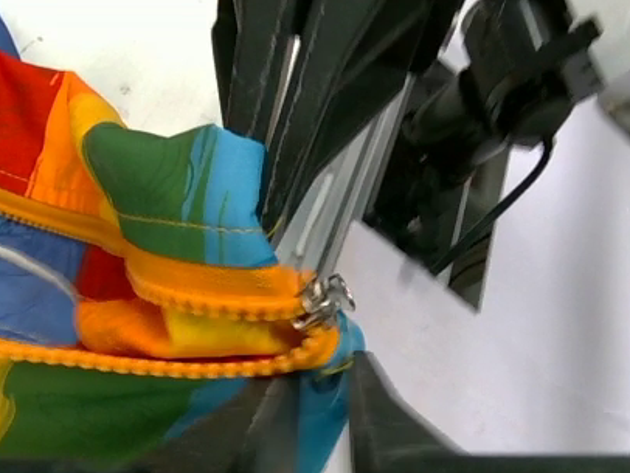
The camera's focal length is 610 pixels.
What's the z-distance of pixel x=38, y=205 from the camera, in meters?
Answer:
Roughly 0.252 m.
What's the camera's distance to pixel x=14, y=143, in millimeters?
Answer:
Maybe 257 mm.
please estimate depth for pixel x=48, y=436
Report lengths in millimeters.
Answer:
186 mm.
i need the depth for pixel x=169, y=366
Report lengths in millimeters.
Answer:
131 mm.
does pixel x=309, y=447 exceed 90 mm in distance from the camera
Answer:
Yes
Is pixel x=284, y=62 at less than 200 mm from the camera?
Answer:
Yes
